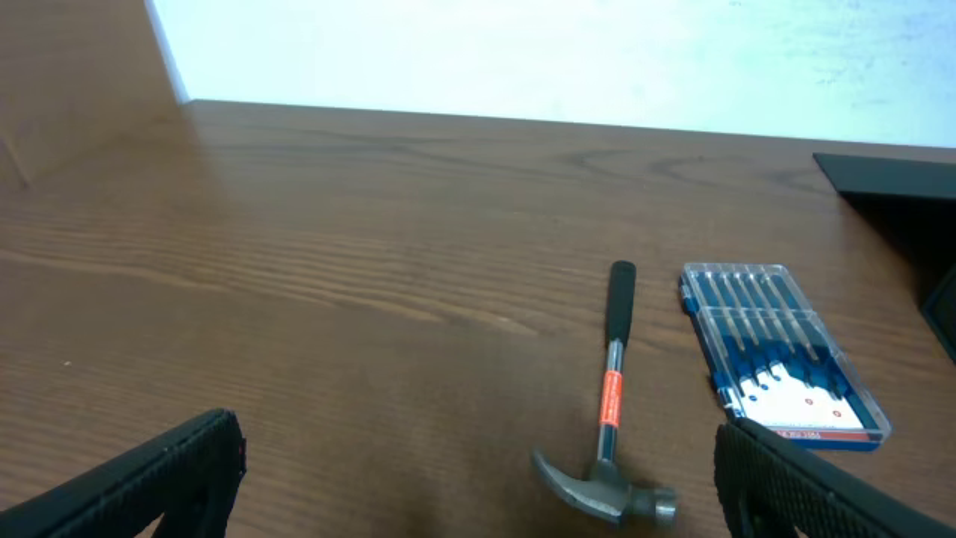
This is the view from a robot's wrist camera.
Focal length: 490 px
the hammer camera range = 0.211m
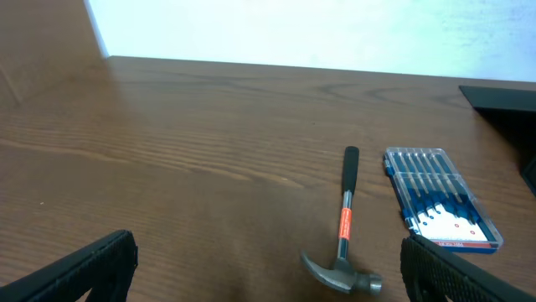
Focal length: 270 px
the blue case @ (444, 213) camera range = 0.265m
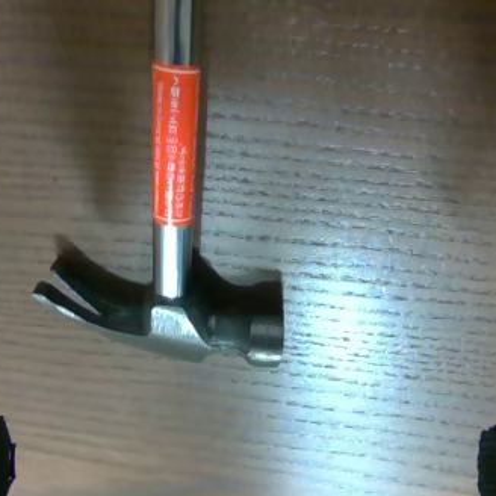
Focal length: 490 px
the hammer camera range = 0.126m
